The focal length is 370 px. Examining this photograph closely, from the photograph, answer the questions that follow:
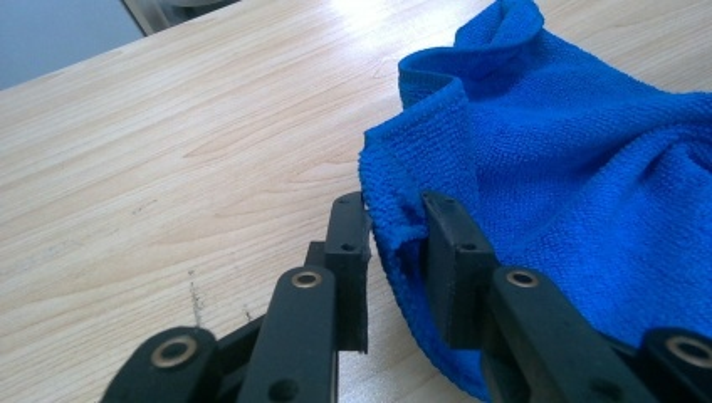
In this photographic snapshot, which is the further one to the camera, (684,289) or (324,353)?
(684,289)

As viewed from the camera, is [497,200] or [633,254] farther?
[497,200]

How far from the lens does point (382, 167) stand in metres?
0.10

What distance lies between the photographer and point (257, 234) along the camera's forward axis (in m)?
0.17

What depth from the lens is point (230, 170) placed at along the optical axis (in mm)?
203

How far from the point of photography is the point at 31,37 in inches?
41.44

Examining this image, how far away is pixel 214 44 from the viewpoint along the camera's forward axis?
0.29 meters

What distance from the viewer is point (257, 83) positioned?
250 millimetres

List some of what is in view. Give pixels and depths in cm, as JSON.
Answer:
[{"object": "cloth", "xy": [580, 168], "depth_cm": 14.8}]

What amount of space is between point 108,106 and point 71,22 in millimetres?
1140

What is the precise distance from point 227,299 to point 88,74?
262 millimetres

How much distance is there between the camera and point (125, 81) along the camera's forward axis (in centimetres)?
28.0

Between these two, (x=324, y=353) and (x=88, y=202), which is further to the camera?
(x=88, y=202)

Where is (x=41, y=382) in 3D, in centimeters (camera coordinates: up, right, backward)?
(-7.3, -12.8, -14.7)

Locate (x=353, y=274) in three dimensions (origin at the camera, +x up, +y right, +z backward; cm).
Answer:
(-1.5, -0.1, -7.5)

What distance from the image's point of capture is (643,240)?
116mm

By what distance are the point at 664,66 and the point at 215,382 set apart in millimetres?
258

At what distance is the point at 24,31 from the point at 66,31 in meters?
0.10
